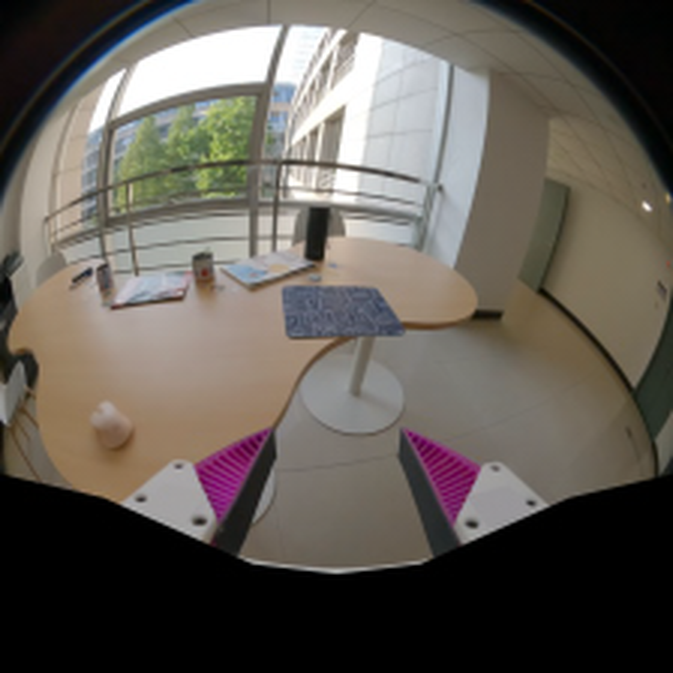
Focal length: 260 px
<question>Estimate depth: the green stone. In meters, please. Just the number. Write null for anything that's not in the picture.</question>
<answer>null</answer>
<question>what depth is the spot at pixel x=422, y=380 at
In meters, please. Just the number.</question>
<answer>1.62</answer>
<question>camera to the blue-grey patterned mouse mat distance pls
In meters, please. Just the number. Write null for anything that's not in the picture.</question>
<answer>0.71</answer>
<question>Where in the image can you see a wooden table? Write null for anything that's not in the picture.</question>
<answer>x=181, y=362</answer>
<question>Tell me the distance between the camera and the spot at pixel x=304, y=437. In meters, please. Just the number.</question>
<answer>1.20</answer>
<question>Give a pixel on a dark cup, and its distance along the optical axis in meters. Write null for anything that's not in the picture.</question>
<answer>x=205, y=268, 0.72 meters</answer>
